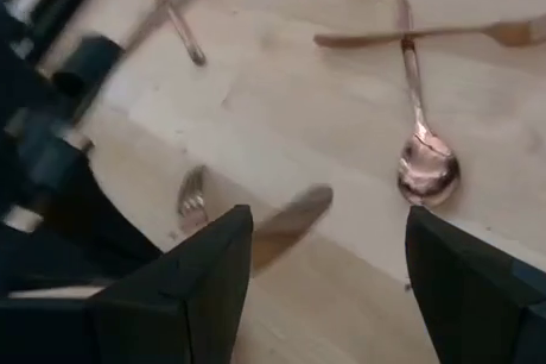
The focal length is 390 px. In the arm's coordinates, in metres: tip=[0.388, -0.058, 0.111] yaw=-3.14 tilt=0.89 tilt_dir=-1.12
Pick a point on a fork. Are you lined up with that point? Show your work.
Fork: pixel (528, 26)
Where the gripper would land, going straight down: (417, 269)
Error right in the picture ≈ 0.083 m
Error up in the picture ≈ 0.139 m
Picture right, in the arm's axes = (cos(yaw), sin(yaw)) = (cos(-3.14), sin(-3.14)) = (-1.000, -0.002)
Picture up, in the arm's axes = (-sin(yaw), cos(yaw)) = (0.002, -1.000)
Move = error right × picture right + error up × picture up = 0.083 × (-1.000, -0.002) + 0.139 × (0.002, -1.000) = (-0.083, -0.139) m
Target = tip + move = (0.388, -0.058) + (-0.083, -0.139) = (0.305, -0.197) m
Distance to move = √((-0.083)² + (-0.139)²) = 0.162 m
Lined up (within 0.02 m)? 0.162 ≥ 0.02, so no
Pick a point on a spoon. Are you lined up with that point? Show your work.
Spoon: pixel (424, 169)
Where the gripper would land, going straight down: (417, 269)
Error right in the picture ≈ 0.011 m
Error up in the picture ≈ 0.056 m
Picture right, in the arm's axes = (cos(yaw), sin(yaw)) = (cos(-3.14), sin(-3.14)) = (-1.000, -0.002)
Picture up, in the arm's axes = (-sin(yaw), cos(yaw)) = (0.002, -1.000)
Move = error right × picture right + error up × picture up = 0.011 × (-1.000, -0.002) + 0.056 × (0.002, -1.000) = (-0.011, -0.056) m
Target = tip + move = (0.388, -0.058) + (-0.011, -0.056) = (0.377, -0.114) m
Distance to move = √((-0.011)² + (-0.056)²) = 0.057 m
Lined up (within 0.02 m)? 0.057 ≥ 0.02, so no
